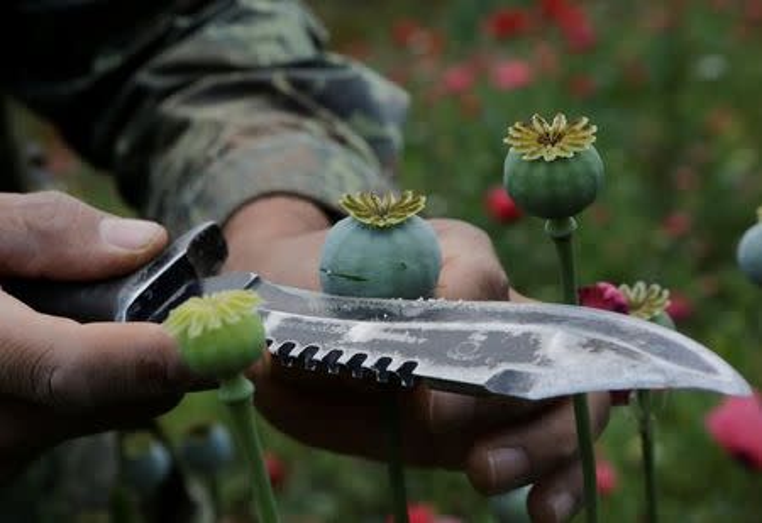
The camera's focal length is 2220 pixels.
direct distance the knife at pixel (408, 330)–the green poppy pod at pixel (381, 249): 3.1 cm
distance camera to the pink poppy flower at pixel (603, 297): 86.2 cm
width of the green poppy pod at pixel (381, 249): 4.2 cm
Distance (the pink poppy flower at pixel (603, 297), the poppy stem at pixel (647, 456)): 7.3 cm
